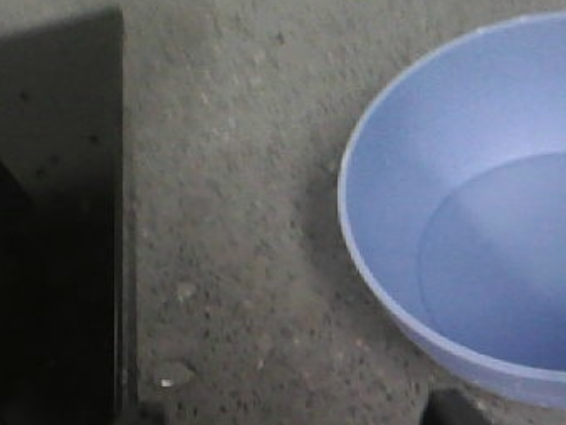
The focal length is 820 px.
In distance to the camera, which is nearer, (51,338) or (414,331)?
(414,331)

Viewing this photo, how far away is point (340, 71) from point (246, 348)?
0.16 meters

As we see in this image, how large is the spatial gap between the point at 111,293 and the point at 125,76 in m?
0.15

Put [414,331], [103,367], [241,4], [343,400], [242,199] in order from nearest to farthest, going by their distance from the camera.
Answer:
[414,331], [343,400], [103,367], [242,199], [241,4]

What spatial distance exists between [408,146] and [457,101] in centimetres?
2.8

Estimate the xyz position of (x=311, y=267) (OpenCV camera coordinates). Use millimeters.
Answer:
(12, 24, 354)

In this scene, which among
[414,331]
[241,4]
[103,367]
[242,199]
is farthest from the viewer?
[241,4]

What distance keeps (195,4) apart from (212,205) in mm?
155

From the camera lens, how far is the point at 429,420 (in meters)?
0.11

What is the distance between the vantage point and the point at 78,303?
0.36 meters

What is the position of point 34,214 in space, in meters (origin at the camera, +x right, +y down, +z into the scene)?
(-0.121, 0.001, 0.404)

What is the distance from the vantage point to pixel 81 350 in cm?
34.8

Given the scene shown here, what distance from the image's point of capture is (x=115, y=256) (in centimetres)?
37.7

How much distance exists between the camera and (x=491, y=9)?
427 millimetres

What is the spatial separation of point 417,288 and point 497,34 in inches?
3.97

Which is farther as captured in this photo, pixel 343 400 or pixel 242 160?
pixel 242 160

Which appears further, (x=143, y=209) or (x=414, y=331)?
(x=143, y=209)

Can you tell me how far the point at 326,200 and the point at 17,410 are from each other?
15.9 centimetres

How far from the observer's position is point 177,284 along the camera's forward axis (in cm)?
36.6

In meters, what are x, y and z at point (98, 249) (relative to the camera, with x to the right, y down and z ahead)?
(-0.085, 0.017, 0.381)

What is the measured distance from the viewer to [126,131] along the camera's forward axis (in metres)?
0.43

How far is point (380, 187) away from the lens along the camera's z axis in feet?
1.01

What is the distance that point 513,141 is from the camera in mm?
340
